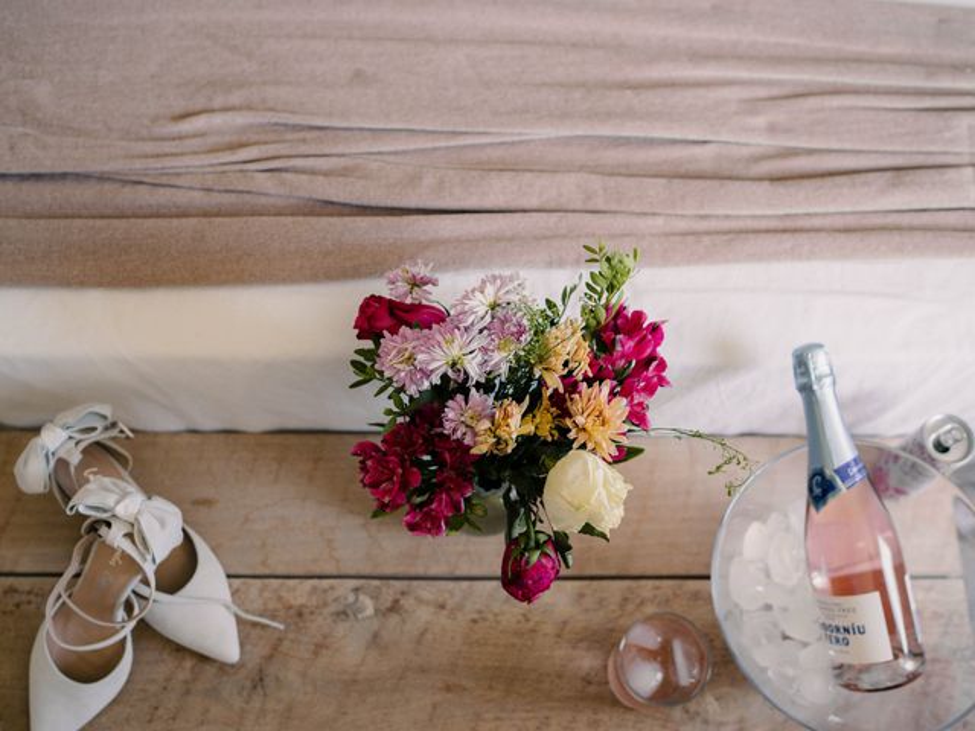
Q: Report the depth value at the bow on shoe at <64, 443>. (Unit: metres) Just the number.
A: 1.10
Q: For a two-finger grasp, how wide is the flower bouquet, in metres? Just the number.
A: 0.23
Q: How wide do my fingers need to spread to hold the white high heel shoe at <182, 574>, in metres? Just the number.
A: 0.07
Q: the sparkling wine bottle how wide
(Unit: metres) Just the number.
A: 0.07
